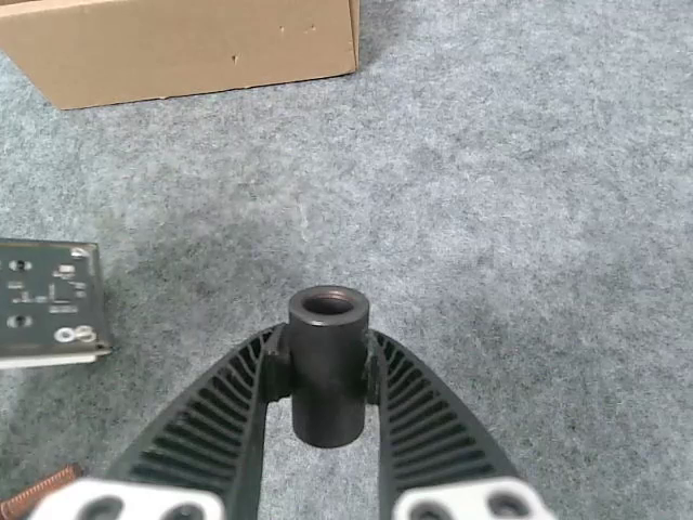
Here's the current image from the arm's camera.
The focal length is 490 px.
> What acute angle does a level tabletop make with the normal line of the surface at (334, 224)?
90°
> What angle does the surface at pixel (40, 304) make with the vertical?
40°
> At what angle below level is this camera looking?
66°
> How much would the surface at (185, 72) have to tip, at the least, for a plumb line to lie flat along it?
1°
